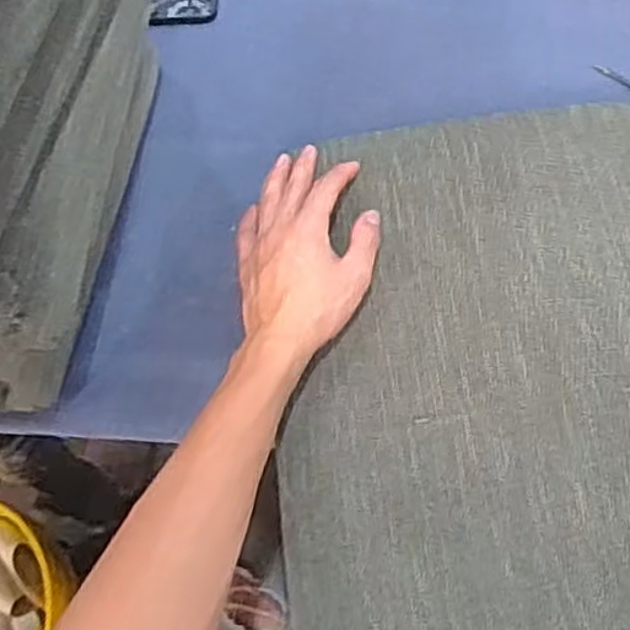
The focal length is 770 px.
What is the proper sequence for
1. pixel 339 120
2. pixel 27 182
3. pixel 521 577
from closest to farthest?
pixel 521 577 < pixel 27 182 < pixel 339 120

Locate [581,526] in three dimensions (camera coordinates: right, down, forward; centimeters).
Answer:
(17.5, 13.5, 52.0)

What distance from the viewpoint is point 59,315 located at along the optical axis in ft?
1.92

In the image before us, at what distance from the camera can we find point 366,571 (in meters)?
0.53

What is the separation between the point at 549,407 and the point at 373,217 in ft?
0.64

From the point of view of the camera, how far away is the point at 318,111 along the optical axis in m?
0.76

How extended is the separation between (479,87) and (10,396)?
0.50 meters

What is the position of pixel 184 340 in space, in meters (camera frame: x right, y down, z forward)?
(-0.102, 0.016, 0.666)

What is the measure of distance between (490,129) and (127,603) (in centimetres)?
43.7

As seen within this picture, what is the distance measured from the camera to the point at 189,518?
0.49 metres

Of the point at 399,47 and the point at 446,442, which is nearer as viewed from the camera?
the point at 446,442

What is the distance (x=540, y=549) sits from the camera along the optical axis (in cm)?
51.8

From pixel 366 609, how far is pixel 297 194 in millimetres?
292

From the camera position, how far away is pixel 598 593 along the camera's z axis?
503 mm

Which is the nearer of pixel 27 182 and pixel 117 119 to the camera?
pixel 27 182

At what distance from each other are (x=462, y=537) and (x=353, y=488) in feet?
0.26

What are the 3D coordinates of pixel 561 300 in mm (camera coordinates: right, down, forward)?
(189, -11, 581)

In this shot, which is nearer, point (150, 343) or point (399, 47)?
point (150, 343)

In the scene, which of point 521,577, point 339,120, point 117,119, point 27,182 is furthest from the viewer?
point 339,120

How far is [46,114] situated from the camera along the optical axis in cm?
58.7

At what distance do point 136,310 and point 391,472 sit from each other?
0.828 feet

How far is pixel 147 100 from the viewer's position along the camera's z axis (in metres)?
0.76

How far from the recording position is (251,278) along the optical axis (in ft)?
1.97
